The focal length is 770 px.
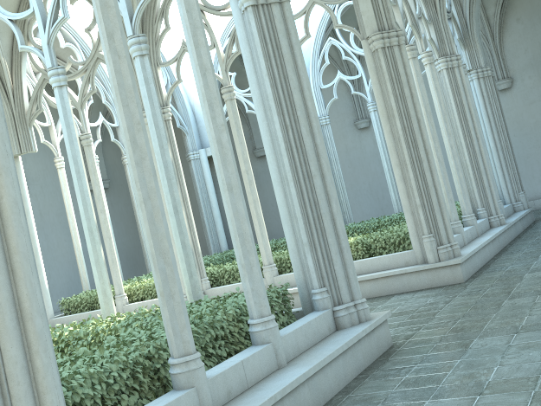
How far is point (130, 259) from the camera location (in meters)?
26.1

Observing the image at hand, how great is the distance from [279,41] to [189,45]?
5.15 ft

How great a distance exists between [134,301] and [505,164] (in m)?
9.95

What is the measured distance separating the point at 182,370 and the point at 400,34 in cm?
829

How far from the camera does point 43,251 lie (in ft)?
73.5

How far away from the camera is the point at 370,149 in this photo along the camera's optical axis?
25770 millimetres

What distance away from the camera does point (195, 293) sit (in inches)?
349

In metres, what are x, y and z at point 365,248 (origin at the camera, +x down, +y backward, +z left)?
(0.77, -13.37, -1.63)

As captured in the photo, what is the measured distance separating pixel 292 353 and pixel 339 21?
16064mm

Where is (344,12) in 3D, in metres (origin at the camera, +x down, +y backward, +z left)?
(-5.63, -22.60, -2.17)

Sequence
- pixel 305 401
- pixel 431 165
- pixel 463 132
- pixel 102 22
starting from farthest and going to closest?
pixel 463 132 > pixel 431 165 > pixel 305 401 > pixel 102 22

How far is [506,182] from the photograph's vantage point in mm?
19427

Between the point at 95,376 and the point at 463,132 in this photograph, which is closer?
the point at 95,376

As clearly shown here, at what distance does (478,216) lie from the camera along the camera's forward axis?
1634cm

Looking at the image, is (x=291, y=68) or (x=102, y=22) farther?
(x=291, y=68)

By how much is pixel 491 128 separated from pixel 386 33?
27.0 ft

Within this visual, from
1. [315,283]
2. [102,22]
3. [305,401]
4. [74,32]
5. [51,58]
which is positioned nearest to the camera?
[102,22]

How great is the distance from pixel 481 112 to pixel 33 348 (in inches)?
675

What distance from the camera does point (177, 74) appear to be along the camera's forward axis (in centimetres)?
1412

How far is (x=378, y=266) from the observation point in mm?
12705

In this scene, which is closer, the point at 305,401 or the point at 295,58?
the point at 305,401

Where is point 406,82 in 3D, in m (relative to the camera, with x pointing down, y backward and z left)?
(-1.91, -12.22, -2.15)

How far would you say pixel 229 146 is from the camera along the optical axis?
669 cm
